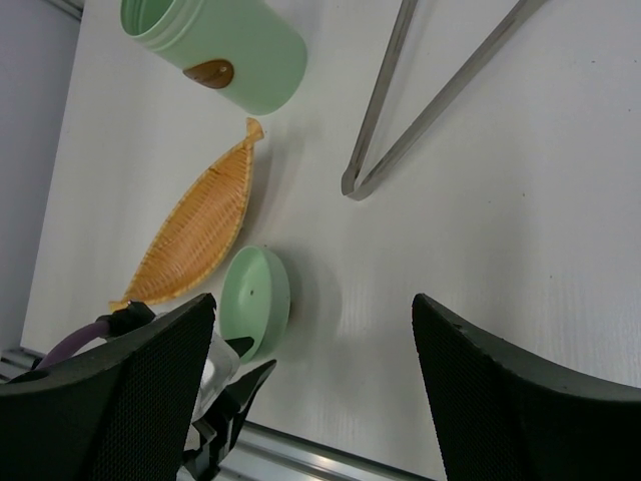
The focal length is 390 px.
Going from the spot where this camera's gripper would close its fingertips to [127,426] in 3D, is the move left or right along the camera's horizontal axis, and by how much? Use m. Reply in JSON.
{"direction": "left", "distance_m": 0.037}

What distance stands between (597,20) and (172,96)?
509 millimetres

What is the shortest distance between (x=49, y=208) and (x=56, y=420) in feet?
2.757

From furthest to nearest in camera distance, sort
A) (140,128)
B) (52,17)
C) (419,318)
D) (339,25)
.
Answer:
(52,17) → (140,128) → (339,25) → (419,318)

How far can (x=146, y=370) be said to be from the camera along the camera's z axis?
91 millimetres

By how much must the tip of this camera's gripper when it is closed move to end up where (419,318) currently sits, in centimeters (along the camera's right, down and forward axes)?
(3.8, 0.6, -1.1)

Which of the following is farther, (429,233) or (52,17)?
(52,17)

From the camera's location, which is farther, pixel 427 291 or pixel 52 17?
pixel 52 17

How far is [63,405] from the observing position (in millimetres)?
62

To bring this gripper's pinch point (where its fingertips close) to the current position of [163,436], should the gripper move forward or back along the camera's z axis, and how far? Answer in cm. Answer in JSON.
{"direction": "back", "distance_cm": 4.8}

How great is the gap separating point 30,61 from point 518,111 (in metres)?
0.929

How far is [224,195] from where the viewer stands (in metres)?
0.449

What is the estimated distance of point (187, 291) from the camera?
0.426m

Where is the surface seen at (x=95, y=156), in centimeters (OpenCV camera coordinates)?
(-38.9, -15.0, 67.3)

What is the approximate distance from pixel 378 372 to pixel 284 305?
102 millimetres

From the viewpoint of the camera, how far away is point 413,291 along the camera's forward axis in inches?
12.65

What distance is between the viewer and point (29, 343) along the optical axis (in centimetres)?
69.9

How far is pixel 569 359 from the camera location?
10.02 inches

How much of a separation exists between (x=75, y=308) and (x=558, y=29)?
2.348ft

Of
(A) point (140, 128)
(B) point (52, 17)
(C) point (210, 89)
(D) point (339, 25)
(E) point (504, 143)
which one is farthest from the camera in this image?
(B) point (52, 17)

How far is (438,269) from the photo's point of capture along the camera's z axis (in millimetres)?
313

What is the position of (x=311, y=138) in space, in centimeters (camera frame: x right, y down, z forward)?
(-0.9, -10.9, 40.9)

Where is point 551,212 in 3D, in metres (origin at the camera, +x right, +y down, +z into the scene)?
(0.163, -0.022, 0.274)

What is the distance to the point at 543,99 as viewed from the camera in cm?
29.0

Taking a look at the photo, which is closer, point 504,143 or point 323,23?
point 504,143

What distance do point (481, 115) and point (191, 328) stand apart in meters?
0.287

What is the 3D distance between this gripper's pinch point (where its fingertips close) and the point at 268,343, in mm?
215
